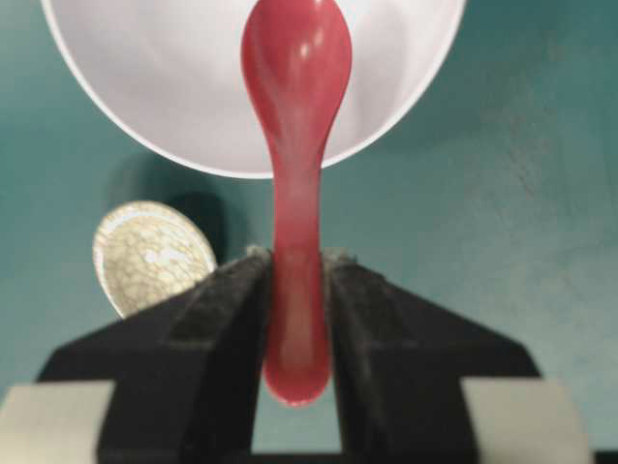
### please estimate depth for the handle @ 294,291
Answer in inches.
Approximately 6.2 in.

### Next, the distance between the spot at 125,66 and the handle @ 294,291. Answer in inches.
My estimate is 5.8 in.

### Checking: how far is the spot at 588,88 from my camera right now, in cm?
The spot at 588,88 sits about 28.2 cm away.

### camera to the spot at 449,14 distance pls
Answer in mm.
Approximately 219 mm.

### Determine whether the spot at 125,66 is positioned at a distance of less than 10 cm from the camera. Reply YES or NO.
NO

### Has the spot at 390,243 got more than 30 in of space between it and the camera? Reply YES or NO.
NO

